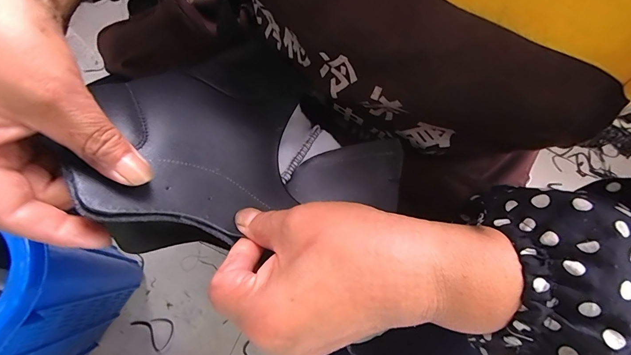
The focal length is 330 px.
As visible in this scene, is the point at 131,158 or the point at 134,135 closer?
the point at 131,158

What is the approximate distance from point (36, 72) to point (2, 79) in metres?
0.012

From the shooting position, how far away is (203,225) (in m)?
0.202

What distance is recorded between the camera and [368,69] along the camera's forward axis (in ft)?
0.706

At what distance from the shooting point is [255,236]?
0.195 metres

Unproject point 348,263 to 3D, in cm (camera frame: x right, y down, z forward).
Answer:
(1.4, 3.7, 14.6)

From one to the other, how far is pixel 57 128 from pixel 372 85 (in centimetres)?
17.9

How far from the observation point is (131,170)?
173 mm

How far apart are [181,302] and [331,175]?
0.554 meters

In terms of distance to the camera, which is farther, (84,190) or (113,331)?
(113,331)

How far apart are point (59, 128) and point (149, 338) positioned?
0.641 m

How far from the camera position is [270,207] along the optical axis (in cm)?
23.0

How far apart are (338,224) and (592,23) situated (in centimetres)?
14.1

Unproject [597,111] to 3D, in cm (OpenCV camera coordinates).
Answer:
(14.3, -3.4, 16.8)

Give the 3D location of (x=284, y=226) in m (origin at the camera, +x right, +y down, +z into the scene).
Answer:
(-0.016, 0.025, 0.171)

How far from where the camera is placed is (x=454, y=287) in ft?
0.487

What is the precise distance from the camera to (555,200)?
0.159 meters

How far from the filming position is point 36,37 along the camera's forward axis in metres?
0.146

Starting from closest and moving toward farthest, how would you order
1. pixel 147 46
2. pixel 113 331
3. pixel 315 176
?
1. pixel 315 176
2. pixel 147 46
3. pixel 113 331

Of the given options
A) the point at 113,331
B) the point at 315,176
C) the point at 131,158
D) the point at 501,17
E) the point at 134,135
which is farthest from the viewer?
the point at 113,331

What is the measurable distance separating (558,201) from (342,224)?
0.339 feet

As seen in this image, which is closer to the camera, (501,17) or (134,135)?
(501,17)

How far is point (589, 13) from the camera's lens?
139 mm
